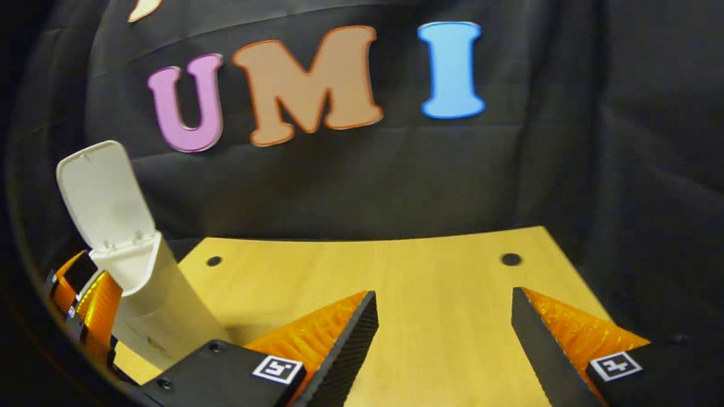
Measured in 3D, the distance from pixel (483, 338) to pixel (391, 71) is 74 cm.
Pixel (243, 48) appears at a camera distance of 68 cm.
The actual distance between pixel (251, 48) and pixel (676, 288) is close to 145 cm.
